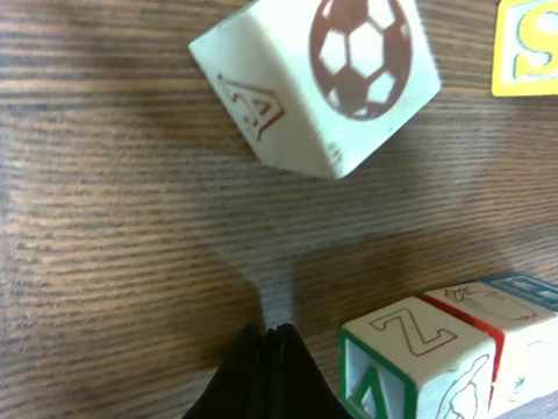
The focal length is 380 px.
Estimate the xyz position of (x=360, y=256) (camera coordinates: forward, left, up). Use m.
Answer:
(0.112, -0.024, -0.014)

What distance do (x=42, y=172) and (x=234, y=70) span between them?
1.57 inches

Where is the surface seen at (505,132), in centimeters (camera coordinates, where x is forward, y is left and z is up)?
(13.5, -8.0, 2.7)

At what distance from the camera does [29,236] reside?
6.9 centimetres

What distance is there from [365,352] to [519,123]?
0.330 feet

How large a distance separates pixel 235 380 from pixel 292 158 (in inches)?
1.62

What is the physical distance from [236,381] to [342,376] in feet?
0.21

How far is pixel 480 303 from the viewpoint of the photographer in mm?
123

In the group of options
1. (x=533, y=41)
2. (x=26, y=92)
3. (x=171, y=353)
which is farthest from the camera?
(x=533, y=41)

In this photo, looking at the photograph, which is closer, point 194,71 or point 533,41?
point 194,71

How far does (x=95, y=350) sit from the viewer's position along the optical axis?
80 millimetres

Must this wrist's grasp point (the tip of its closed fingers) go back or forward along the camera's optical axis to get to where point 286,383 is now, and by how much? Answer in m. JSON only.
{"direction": "back", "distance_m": 0.029}

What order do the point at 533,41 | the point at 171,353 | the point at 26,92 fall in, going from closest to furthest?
the point at 26,92 < the point at 171,353 < the point at 533,41

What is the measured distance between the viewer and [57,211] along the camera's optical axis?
0.07m

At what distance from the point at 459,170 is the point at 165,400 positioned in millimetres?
112

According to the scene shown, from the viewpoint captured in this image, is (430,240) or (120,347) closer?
(120,347)

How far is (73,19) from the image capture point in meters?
0.07

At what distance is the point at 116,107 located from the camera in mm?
72

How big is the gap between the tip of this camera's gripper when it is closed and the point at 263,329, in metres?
0.006

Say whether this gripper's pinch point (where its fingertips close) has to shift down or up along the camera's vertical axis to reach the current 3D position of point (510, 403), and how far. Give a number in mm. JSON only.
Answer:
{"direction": "down", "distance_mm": 25}

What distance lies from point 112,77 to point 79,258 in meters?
0.04

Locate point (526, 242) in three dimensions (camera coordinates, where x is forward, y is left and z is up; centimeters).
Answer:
(15.9, -10.3, -1.4)

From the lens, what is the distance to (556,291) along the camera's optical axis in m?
0.14

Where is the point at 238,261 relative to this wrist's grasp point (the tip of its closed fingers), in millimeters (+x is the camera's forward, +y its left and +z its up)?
(-3, 7, 21)

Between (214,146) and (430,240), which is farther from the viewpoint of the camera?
(430,240)

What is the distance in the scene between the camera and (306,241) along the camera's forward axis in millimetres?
101

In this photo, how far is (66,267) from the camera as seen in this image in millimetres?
73
